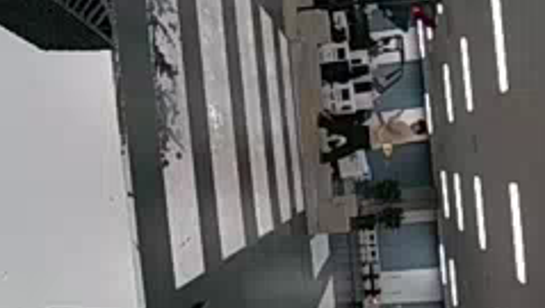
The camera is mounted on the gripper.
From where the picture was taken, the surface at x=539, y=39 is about 4.76 m away.
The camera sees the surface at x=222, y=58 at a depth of 3.71 m.
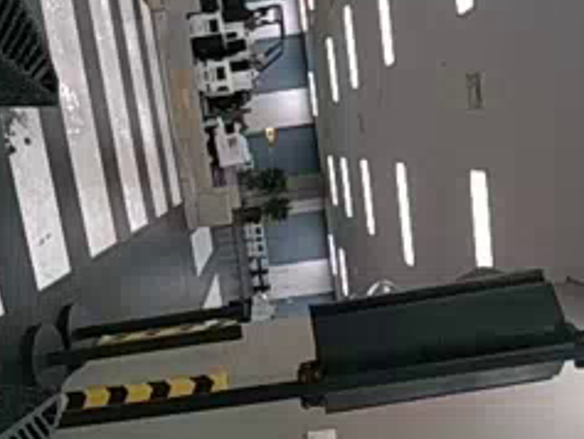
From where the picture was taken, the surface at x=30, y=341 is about 2.16 m away.
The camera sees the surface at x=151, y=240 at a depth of 4.63 m.
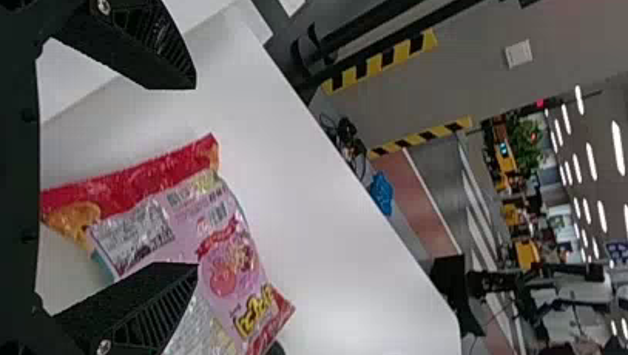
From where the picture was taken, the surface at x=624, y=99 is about 5.47 m away.
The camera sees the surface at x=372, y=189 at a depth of 2.47 m.
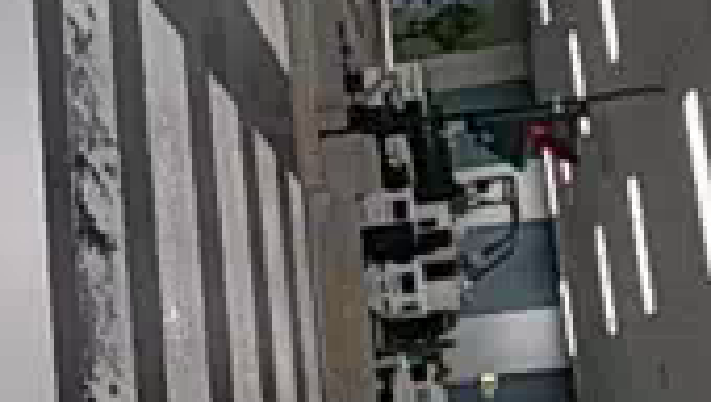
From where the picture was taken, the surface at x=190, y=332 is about 3.60 m away.
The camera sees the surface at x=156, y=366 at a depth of 3.12 m.
